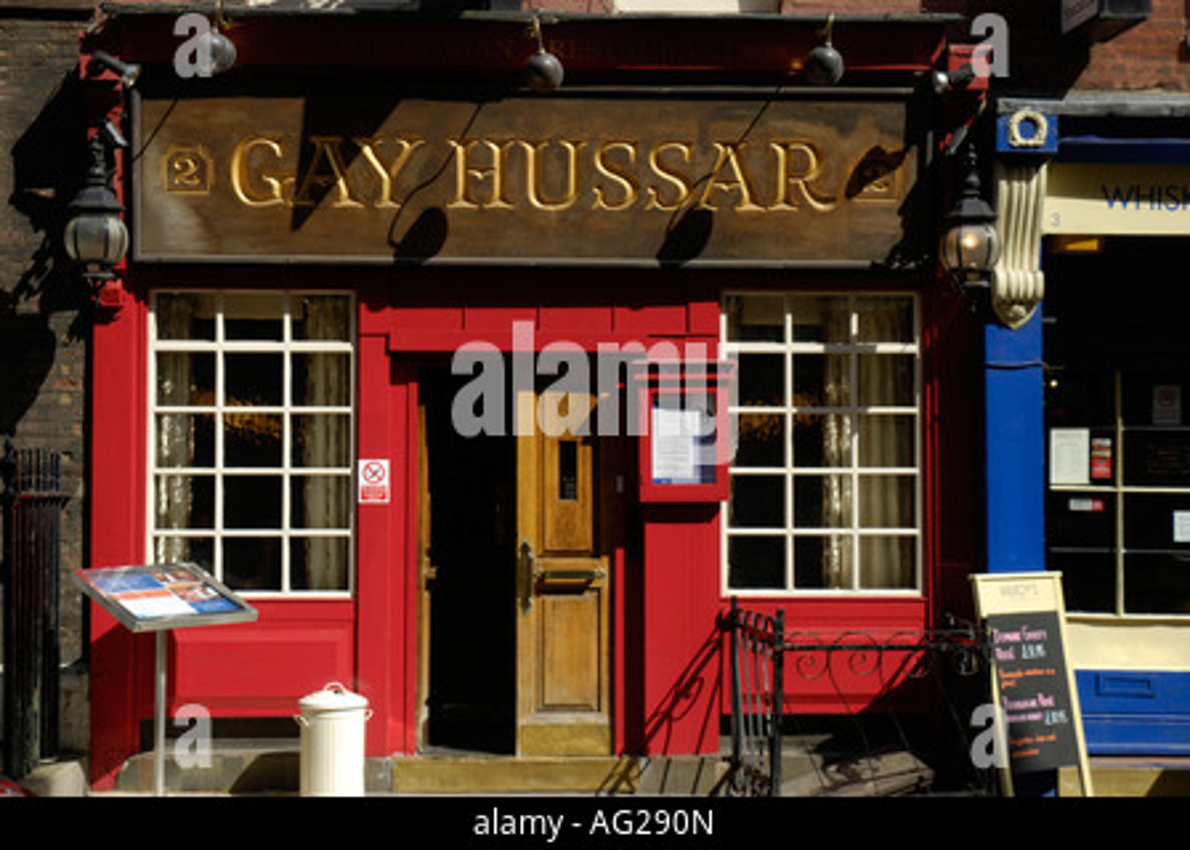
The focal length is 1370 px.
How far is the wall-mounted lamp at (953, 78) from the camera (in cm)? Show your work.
Edges: (931, 85), (974, 69)
Real size ~ 28.2 cm
Size in pixels = sqrt((974 - 931)**2 + (85 - 69)**2) = 46 px
Depth = focal length * real size / size in pixels = 1370 * 28.2 / 46 = 839.9 cm
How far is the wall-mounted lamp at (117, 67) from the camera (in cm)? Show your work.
Edges: (89, 59), (138, 78)
Real size ~ 31.7 cm
Size in pixels = sqrt((138 - 89)**2 + (78 - 59)**2) = 53 px
Depth = focal length * real size / size in pixels = 1370 * 31.7 / 53 = 819.4 cm
